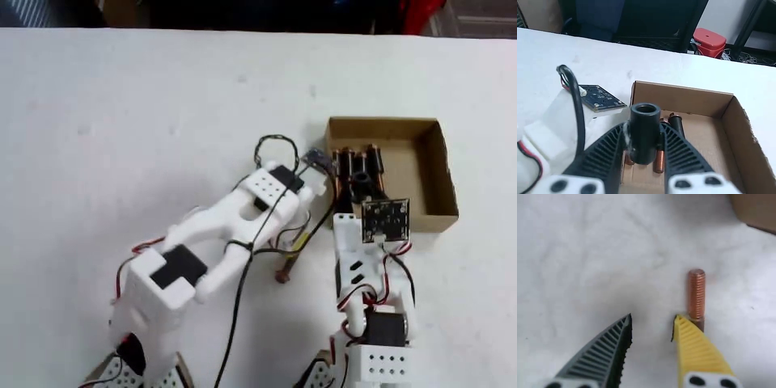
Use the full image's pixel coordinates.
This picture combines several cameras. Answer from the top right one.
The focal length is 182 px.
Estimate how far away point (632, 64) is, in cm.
39.6
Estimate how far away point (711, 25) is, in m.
1.975
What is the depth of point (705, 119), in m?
0.306
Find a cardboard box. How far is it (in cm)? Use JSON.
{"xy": [679, 95], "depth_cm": 28.3}
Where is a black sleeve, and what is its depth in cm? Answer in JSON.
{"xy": [644, 129], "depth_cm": 11.3}
